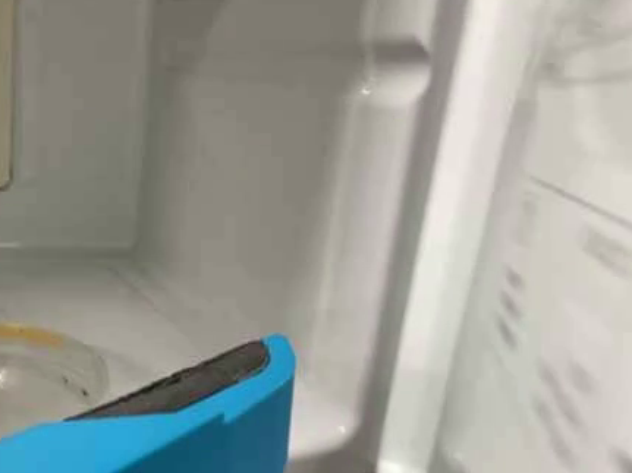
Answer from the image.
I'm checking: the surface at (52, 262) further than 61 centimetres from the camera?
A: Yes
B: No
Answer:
B
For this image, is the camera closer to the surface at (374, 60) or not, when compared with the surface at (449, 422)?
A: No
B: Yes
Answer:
A
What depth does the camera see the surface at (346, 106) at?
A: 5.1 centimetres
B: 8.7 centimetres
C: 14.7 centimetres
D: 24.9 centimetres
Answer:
D
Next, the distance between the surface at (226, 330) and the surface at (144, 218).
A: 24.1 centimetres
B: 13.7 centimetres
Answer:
B
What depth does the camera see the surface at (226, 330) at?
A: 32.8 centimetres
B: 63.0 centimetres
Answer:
A
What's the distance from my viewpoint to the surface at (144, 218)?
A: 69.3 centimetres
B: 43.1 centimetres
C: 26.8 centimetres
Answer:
B
